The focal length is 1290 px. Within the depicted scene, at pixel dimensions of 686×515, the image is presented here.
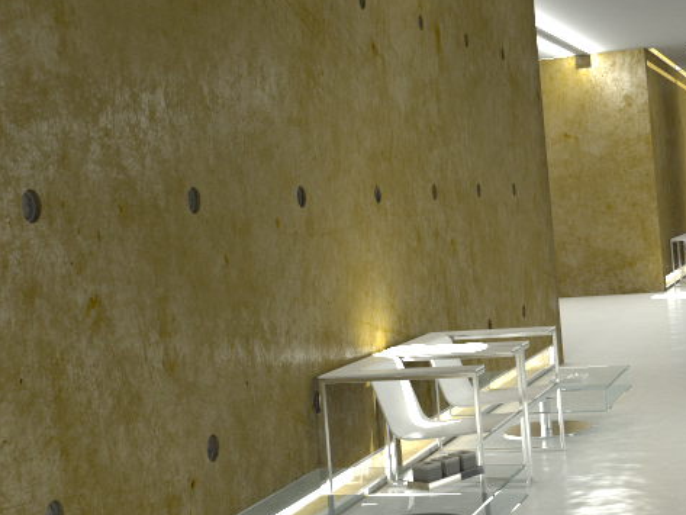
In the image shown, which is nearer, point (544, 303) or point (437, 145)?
point (437, 145)

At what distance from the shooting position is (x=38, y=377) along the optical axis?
12.4 ft

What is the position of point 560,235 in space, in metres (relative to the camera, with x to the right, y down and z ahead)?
(2.99, -0.30, 17.51)

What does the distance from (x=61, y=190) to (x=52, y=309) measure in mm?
362

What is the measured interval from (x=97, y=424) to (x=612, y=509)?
247 cm

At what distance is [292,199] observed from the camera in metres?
5.57

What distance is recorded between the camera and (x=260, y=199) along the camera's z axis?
5.27 m

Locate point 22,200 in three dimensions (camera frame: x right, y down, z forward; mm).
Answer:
(-930, -168, 3823)

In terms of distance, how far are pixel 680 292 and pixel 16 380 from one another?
1412 centimetres

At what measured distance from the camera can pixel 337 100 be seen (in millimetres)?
6142

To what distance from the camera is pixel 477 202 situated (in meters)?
8.41

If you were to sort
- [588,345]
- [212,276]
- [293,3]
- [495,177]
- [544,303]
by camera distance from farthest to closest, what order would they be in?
[588,345] → [544,303] → [495,177] → [293,3] → [212,276]

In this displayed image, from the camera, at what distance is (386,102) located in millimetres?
6817

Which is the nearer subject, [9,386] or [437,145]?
[9,386]

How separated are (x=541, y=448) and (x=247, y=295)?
2.52 meters

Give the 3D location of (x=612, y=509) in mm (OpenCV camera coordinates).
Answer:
(1159, 1082, 5523)

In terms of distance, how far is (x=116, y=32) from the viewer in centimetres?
429

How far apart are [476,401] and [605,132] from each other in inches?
488

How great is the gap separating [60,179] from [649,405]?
5.14 metres

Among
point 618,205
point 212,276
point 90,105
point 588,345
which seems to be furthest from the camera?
point 618,205

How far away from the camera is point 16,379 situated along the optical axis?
12.1 feet

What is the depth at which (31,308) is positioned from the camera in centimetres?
378
